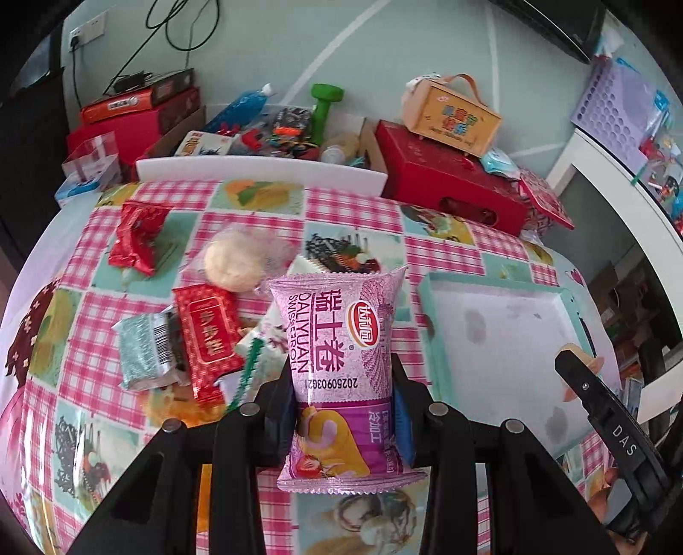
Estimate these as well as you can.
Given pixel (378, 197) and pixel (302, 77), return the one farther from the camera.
pixel (302, 77)
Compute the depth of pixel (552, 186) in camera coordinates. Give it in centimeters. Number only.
56.5
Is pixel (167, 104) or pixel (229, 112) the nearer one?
pixel (167, 104)
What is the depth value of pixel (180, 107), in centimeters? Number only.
39.4
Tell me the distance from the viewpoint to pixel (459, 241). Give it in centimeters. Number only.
35.1
